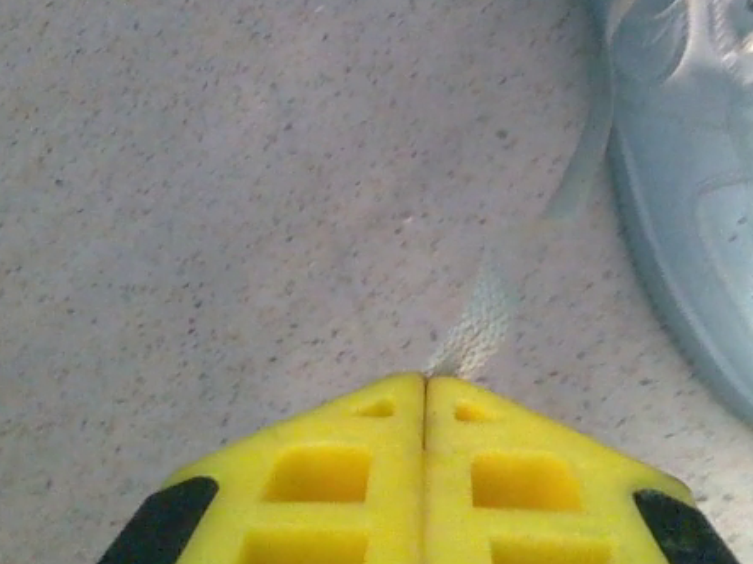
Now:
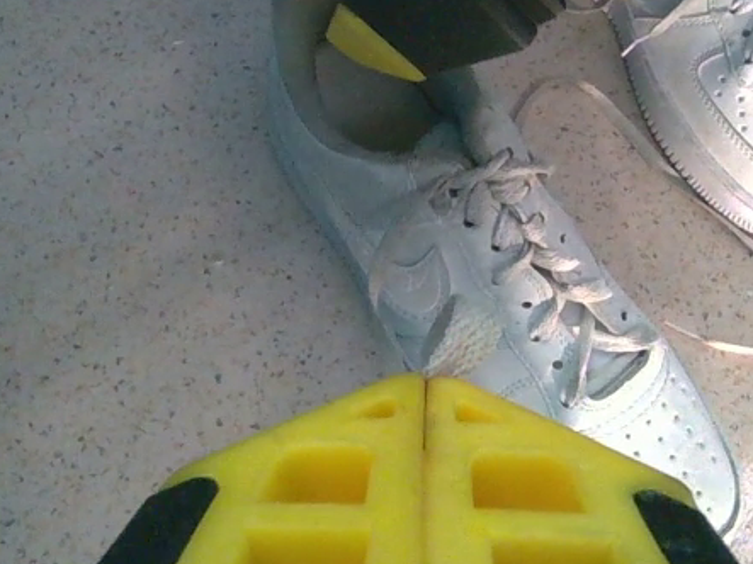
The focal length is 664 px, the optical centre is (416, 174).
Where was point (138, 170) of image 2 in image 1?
[311, 145]
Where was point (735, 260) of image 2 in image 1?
out of view
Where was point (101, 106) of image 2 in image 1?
[263, 90]
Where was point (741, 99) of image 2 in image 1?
out of view
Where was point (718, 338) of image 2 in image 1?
out of view
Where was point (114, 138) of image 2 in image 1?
[283, 118]
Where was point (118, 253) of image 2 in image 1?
[311, 230]
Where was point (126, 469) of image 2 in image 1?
hidden
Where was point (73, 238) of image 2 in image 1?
[268, 223]
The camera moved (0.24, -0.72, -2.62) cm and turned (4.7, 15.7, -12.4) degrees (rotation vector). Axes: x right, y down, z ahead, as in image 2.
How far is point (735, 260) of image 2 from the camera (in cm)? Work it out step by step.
Same point in image 1: out of view, so can't triangulate
Estimated depth ~ 34.4 cm
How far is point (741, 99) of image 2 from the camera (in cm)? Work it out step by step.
Same point in image 1: out of view, so can't triangulate
Estimated depth ~ 31.5 cm
